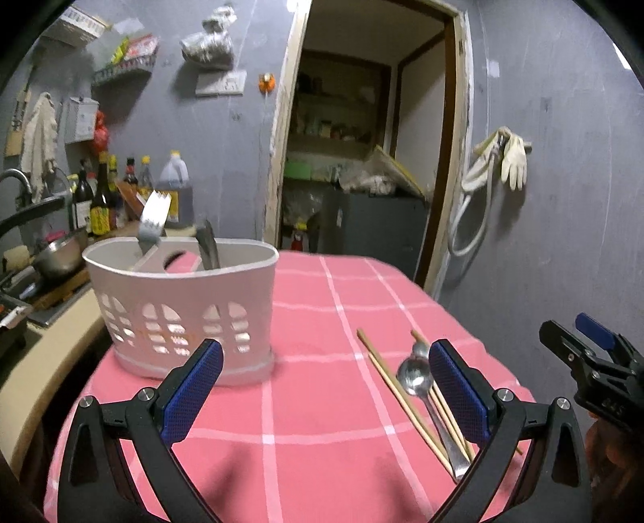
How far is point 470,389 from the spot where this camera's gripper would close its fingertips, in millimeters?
81

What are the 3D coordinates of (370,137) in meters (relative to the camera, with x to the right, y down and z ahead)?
(0.415, -1.192, 1.940)

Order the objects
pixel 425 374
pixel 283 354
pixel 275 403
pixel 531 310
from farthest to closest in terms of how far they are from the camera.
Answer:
1. pixel 531 310
2. pixel 283 354
3. pixel 425 374
4. pixel 275 403

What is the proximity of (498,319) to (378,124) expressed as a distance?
71.89 inches

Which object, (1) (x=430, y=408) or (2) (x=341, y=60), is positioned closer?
(1) (x=430, y=408)

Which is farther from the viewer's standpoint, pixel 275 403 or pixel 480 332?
pixel 480 332

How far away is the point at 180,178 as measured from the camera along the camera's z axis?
648 millimetres

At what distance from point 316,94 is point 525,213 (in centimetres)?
187.6

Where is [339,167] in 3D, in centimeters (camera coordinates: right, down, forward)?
(14.4, -90.5, 201.7)

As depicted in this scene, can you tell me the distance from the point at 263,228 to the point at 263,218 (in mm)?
38

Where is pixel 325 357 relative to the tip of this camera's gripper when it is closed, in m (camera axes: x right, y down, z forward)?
(0.003, 0.064, 0.142)

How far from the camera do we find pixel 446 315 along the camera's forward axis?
385 millimetres

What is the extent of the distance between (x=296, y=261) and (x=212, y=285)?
33.8 centimetres

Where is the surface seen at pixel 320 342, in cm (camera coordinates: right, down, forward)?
(-0.3, 8.7, 29.6)

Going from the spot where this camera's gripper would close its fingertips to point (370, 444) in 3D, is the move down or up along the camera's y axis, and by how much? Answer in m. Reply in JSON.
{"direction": "down", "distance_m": 0.113}

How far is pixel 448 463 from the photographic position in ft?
0.468

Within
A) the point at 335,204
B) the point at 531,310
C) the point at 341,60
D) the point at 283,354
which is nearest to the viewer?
the point at 283,354

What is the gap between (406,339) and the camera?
320mm

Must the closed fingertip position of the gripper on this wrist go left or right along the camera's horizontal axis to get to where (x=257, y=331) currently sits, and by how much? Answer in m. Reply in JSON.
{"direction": "left", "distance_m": 0.058}

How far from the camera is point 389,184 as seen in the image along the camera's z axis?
1.291 m

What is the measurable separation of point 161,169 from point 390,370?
2.971 ft

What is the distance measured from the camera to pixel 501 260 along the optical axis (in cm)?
76.3

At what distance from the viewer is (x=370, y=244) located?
1.310 metres

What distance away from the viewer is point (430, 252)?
1047 millimetres

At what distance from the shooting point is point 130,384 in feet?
0.574

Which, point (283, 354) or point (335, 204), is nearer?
point (283, 354)

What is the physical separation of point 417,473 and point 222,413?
17.5cm
